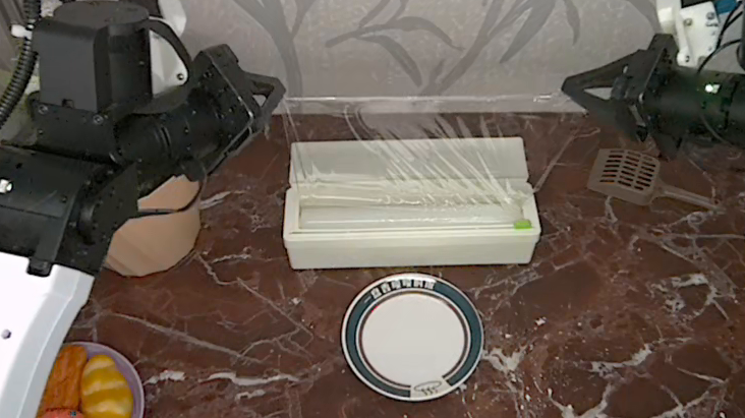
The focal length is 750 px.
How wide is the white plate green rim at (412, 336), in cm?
17.9
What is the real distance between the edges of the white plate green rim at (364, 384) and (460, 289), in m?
0.179
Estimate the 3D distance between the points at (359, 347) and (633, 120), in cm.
50.2
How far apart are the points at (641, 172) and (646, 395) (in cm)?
35.0
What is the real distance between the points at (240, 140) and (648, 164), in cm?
76.8
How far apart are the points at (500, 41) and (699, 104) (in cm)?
61.1
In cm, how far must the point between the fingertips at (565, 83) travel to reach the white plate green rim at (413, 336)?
43.1
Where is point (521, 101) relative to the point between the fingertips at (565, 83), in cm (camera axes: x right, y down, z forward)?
-4.2, 1.7, -1.2
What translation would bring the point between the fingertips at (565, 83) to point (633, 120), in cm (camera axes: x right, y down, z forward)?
3.7, 4.0, -7.7
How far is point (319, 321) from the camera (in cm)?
99.8
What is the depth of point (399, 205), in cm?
98.7
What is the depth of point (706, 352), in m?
0.965
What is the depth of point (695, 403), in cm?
92.7
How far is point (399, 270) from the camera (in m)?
1.051
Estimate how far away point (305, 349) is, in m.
0.973
